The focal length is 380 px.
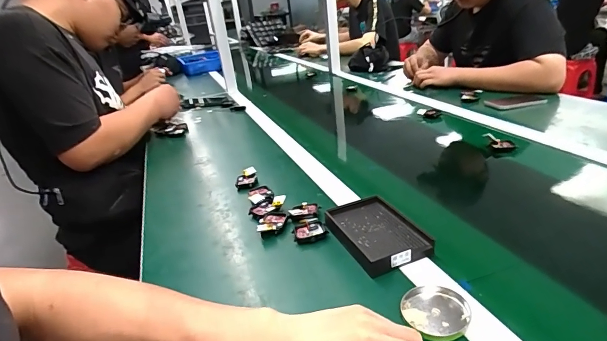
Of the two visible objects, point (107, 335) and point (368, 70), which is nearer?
point (107, 335)

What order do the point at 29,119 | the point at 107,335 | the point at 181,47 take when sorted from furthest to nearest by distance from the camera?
the point at 181,47, the point at 29,119, the point at 107,335

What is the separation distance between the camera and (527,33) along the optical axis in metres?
1.060

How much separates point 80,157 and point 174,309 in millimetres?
635

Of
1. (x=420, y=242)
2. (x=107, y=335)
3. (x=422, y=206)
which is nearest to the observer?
(x=107, y=335)

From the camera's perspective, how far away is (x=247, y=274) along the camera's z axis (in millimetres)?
468

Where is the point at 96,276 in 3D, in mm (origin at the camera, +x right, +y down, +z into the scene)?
(-190, 98, 349)

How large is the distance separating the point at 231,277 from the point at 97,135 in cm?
53.9

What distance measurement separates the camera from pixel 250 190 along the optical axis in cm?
66.9

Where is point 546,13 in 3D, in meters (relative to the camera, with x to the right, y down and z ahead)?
(0.658, -0.424, 1.011)

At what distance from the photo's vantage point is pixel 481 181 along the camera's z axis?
1.395 m

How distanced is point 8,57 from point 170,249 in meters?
0.547

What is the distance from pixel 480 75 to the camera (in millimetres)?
1087

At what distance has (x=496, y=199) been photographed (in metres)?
1.350

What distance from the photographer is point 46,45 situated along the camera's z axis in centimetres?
76.7

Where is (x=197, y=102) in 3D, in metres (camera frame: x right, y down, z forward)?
(-0.371, -0.238, 1.346)

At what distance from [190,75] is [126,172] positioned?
1.067 m

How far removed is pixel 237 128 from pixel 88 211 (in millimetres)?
426

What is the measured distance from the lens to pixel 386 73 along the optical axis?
147.4cm

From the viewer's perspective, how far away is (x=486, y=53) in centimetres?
123.0

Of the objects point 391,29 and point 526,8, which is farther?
point 391,29

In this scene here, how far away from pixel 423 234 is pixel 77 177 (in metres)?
0.804

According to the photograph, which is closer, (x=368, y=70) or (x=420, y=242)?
(x=420, y=242)
